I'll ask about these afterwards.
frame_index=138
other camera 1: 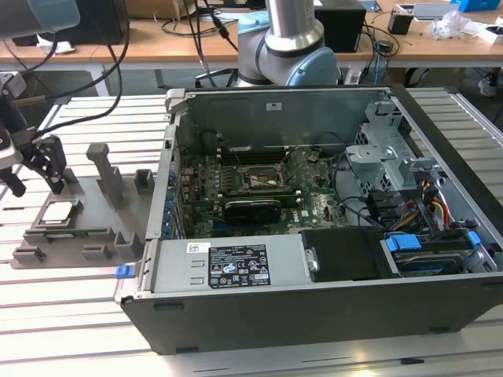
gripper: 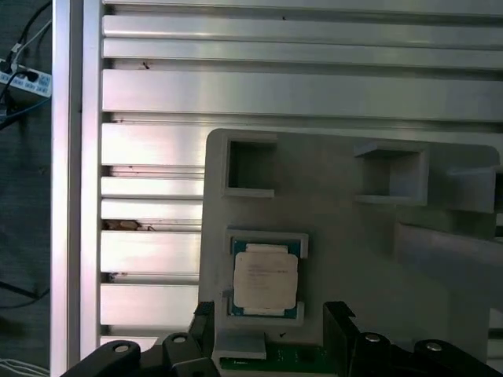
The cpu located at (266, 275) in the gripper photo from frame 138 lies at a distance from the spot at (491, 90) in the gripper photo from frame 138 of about 21.8 cm.
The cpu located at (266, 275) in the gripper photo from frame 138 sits 21.0 cm from the camera.
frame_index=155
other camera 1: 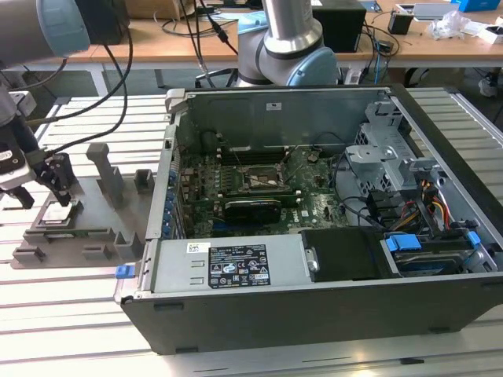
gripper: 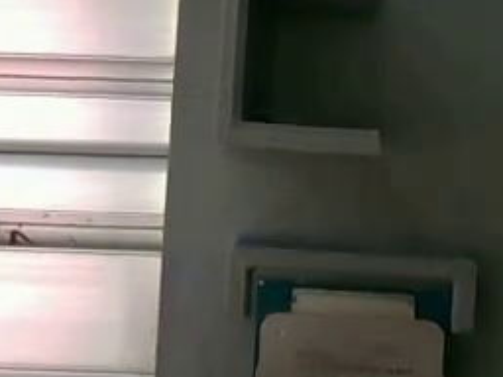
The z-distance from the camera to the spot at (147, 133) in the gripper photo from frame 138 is 22.8 cm.
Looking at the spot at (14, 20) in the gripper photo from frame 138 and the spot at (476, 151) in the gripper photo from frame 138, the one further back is the spot at (14, 20) in the gripper photo from frame 138.
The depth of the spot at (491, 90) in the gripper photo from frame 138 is 23.2 cm.
